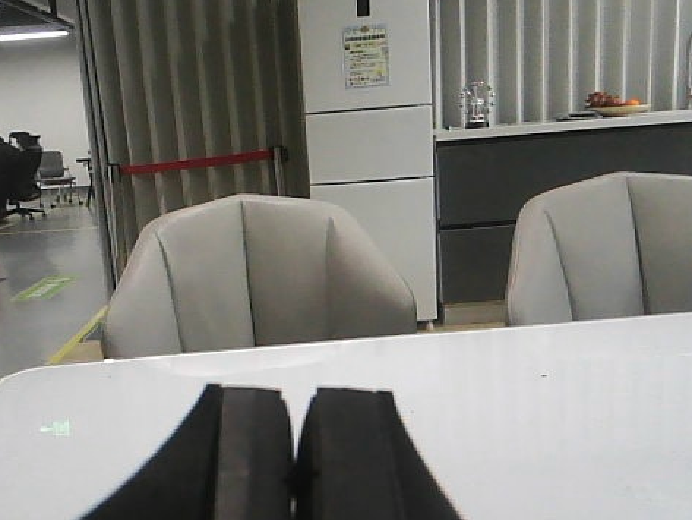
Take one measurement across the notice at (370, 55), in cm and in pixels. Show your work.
True span ≈ 19.6 cm
Opposite edges: (345, 57), (388, 55)
Apparent span = √((388 - 345)² + (57 - 55)²) = 43 px
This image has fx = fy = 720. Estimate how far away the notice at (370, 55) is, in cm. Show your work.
Distance from the camera = focal length × true span / apparent span = 720 × 19.6 / 43 = 328.2 cm
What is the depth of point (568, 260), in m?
1.10
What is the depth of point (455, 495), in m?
0.54
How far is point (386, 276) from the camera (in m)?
1.15
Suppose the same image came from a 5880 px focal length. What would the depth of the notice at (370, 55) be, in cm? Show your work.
Distance from the camera = focal length × true span / apparent span = 5880 × 19.6 / 43 = 2680.2 cm
